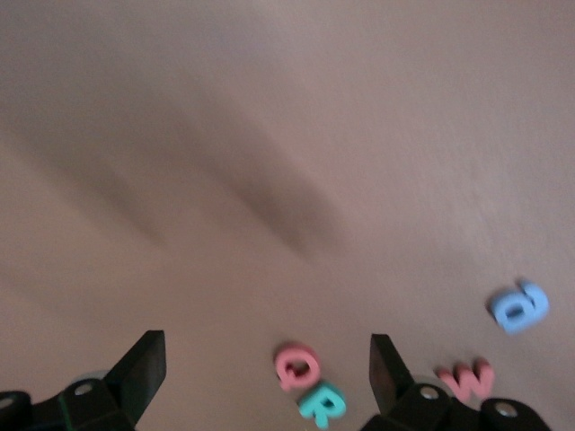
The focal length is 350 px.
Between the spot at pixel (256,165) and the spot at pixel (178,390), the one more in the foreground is the spot at pixel (256,165).
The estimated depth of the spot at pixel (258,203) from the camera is twenty-three centimetres.
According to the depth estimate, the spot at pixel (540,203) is twenty-one centimetres from the camera.
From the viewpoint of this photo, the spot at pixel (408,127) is twenty centimetres away.
